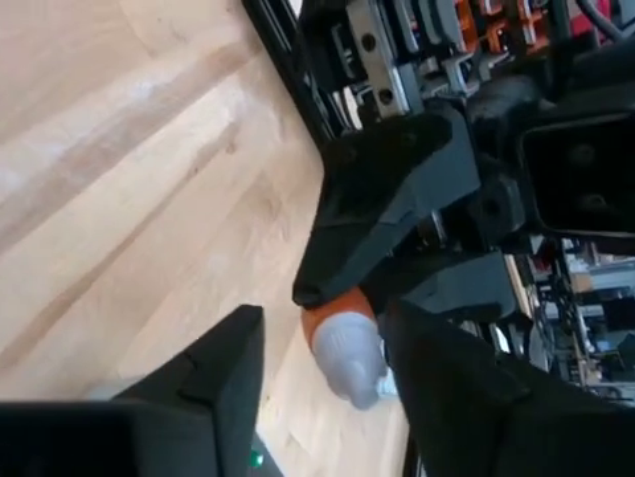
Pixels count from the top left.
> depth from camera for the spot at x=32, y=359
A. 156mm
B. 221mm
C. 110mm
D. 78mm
B. 221mm
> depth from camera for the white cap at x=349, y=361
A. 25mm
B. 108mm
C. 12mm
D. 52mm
B. 108mm
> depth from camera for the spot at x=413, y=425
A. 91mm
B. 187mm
A. 91mm
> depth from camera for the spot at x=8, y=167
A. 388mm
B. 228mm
B. 228mm
